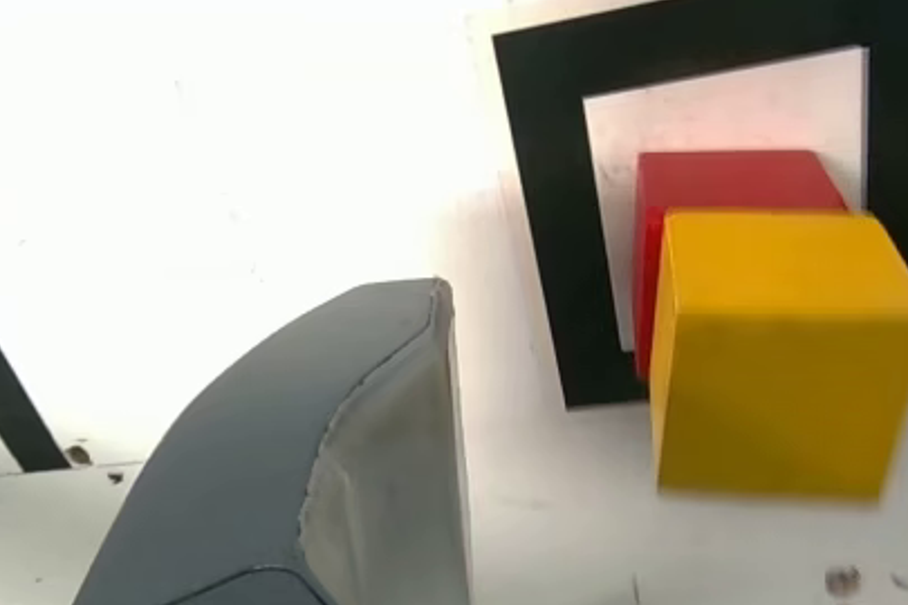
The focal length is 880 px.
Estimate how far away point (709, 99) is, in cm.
20.0
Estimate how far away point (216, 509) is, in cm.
8.2
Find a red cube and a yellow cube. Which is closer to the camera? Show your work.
Red cube: at (729, 182), depth ≈ 19.0 cm
Yellow cube: at (781, 355), depth ≈ 14.6 cm
Comparison: 14.6 < 19.0
Answer: yellow cube
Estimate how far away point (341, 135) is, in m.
0.218
